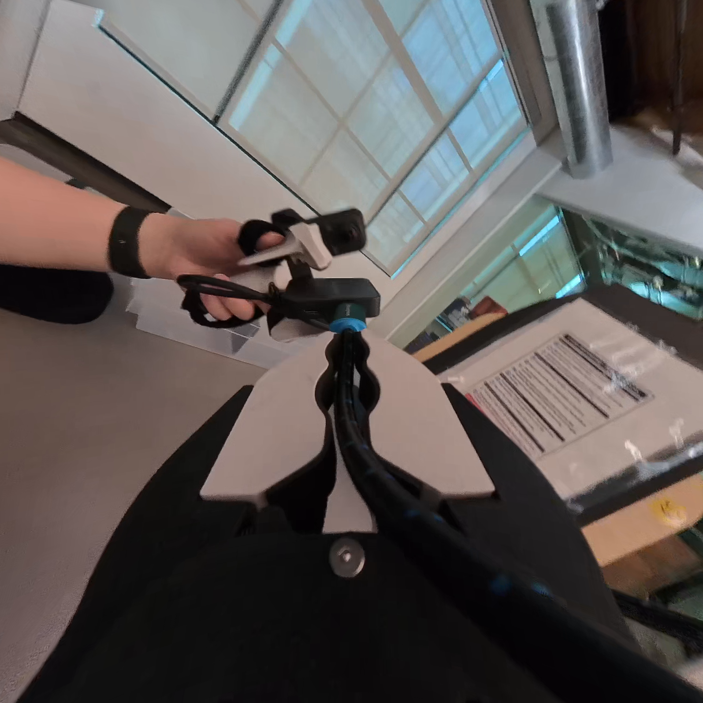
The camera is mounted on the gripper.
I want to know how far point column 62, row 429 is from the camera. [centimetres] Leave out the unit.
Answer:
24.9
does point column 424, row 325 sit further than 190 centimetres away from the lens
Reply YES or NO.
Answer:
YES
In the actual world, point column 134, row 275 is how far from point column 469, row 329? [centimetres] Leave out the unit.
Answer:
47.3
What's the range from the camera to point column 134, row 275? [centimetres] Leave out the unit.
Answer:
27.4
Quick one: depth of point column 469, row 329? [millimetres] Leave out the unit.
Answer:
512
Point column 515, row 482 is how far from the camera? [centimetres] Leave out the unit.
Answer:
6.6
